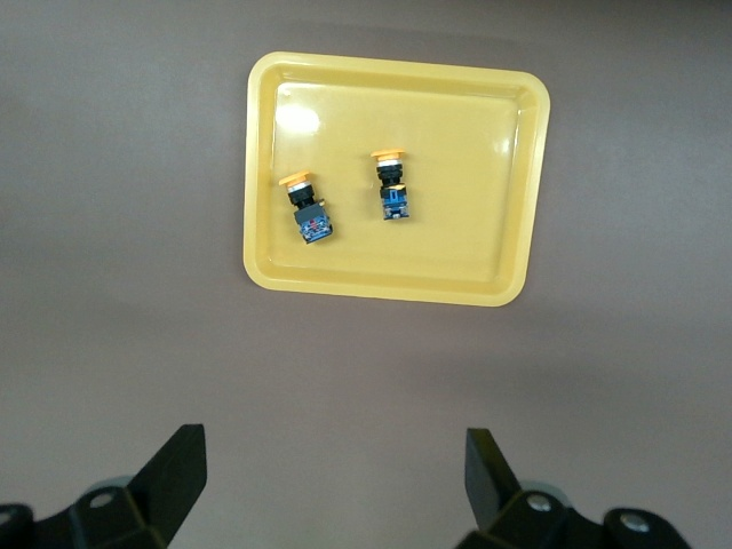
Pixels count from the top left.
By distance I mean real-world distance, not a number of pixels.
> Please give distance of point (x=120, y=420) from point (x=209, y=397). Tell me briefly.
Around 0.128m, point to point.
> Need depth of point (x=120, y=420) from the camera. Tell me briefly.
Roughly 0.590m.
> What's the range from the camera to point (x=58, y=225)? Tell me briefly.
Maybe 0.541m.
